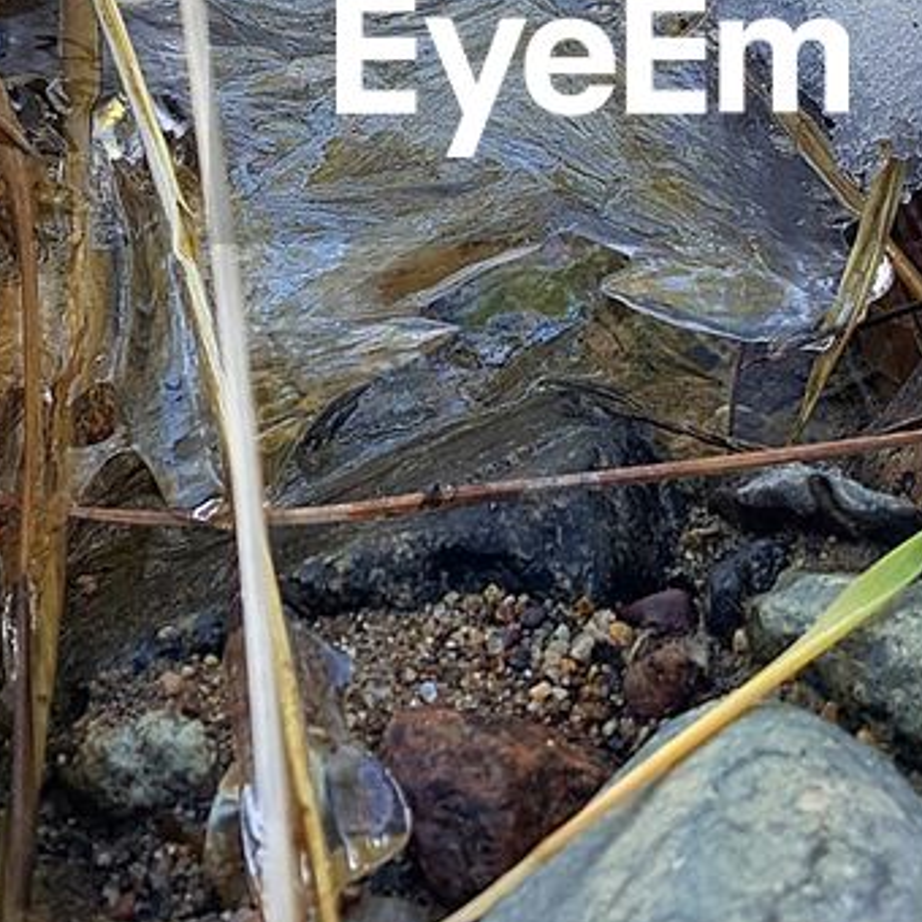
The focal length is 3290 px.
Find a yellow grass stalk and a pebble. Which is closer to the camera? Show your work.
Yellow grass stalk: at (239, 378), depth ≈ 74.4 cm
Pebble: at (481, 793), depth ≈ 91.1 cm
Depths: 74.4 < 91.1
Answer: yellow grass stalk
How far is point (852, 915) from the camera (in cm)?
81.1
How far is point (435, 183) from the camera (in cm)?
126.0
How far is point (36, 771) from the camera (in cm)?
92.7
